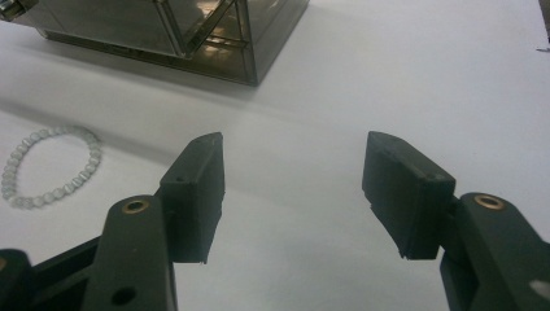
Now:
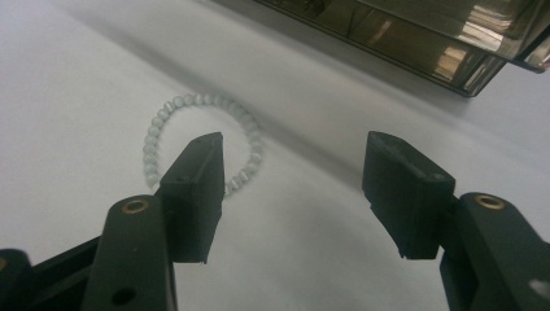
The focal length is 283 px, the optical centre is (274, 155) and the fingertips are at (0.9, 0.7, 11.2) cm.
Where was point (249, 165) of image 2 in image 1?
[87, 167]
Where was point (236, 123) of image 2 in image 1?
[83, 142]
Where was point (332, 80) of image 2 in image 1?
[160, 96]
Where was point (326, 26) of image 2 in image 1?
[156, 59]
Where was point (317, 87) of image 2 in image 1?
[148, 103]
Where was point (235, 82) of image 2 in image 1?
[83, 113]
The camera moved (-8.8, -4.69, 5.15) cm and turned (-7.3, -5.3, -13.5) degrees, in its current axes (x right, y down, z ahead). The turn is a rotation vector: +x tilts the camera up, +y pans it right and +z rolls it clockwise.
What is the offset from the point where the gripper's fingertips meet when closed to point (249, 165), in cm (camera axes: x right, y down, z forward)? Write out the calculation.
Match in image 1: (87, 167)
Lens distortion: small
Without the rotation = (87, 167) rotated by (7.3, 5.3, 13.5) degrees = (127, 92)
Shift in x = 127 - 249 = -122 px
Pixels from centre = 127 - 274 = -147 px
Depth = (focal length × move right - pixels from centre × move ahead) / shift = (283 × (-8.8) - (-147) × 5.15) / (-122) = (-2490.4 - (-757.05)) / (-122) = -1733.35 / (-122) = 14.2 cm
Right of the camera = (x - centre x) × depth / focal length = (249 - 274) × 14.2 / 283 = -1.3 cm
Down from the camera = (y - centre y) × depth / focal length = (165 - 155) × 14.2 / 283 = 0.5 cm
Offset = (right, down, depth) - fingertips = (-1.3, 0.5, 14.2) - (0.9, 0.7, 11.2) = (-2.2, -0.2, 3.0) cm
Between the fingers? no
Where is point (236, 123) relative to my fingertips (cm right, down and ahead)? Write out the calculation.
Match in image 1: (83, 142)
Lens distortion: small
Without the rotation = (83, 142) rotated by (7.3, 5.3, 13.5) degrees = (127, 67)
Shift in x = 127 - 236 = -109 px
Pixels from centre = 127 - 274 = -147 px
Depth = (focal length × move right - pixels from centre × move ahead) / shift = (283 × (-8.8) - (-147) × 5.15) / (-109) = (-2490.4 - (-757.05)) / (-109) = -1733.35 / (-109) = 15.9 cm
Right of the camera = (x - centre x) × depth / focal length = (236 - 274) × 15.9 / 283 = -2.1 cm
Down from the camera = (y - centre y) × depth / focal length = (123 - 155) × 15.9 / 283 = -1.8 cm
Offset = (right, down, depth) - fingertips = (-2.1, -1.8, 15.9) - (0.9, 0.7, 11.2) = (-3.0, -2.5, 4.7) cm
Between the fingers? no
